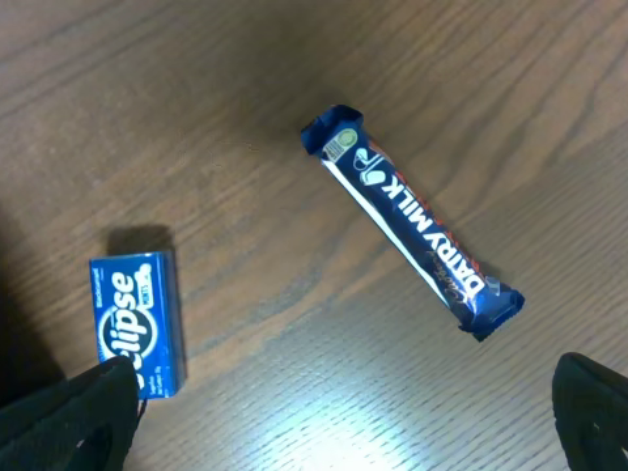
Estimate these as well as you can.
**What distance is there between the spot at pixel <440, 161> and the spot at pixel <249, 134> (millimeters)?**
~112 mm.

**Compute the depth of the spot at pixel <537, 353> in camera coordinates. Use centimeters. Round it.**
~24 cm.

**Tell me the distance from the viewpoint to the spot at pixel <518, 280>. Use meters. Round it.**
~0.24 m.

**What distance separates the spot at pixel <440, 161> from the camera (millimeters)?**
~241 mm.

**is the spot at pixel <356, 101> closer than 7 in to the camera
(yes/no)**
No.

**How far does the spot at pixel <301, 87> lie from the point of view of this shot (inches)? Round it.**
~10 in.

